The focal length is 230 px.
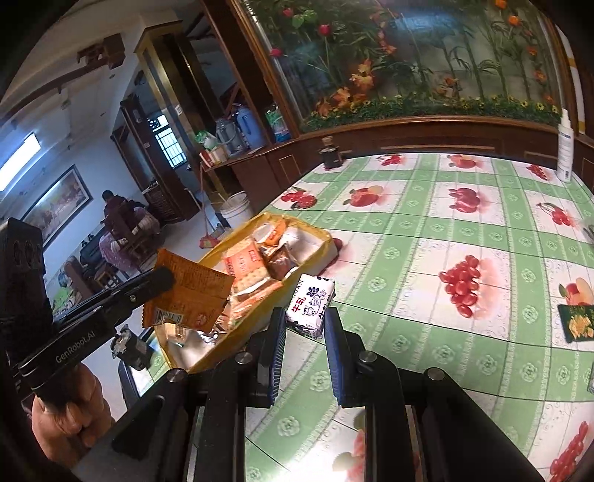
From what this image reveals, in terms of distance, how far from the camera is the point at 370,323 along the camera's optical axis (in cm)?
23.6

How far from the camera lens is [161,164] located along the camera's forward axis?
299.1cm

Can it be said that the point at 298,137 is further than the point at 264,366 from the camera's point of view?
Yes

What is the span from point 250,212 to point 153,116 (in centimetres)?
420.3

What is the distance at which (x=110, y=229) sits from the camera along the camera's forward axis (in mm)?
2212

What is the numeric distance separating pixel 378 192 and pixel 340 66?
3.547 feet

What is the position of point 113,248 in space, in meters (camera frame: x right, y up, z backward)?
(-2.544, 0.093, -2.292)

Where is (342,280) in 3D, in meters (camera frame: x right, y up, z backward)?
(0.052, -0.034, -0.300)

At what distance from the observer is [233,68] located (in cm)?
115.8

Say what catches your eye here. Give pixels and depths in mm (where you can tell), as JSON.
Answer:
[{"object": "green snack packet", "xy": [576, 321]}, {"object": "yellow box", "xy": [255, 314], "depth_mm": 268}, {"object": "small white candy pack", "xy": [312, 305], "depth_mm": 120}, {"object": "fruit-print tablecloth", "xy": [426, 259], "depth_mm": 269}]

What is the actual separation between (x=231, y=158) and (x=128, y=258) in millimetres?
2209

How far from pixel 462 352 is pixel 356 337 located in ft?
0.515

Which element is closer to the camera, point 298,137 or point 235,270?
point 235,270

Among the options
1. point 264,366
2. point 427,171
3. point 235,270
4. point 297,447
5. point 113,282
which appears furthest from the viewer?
point 113,282

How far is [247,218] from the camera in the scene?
2.014 m

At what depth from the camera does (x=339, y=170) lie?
60.7cm

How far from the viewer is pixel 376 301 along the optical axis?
0.255 metres

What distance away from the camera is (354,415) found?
166mm
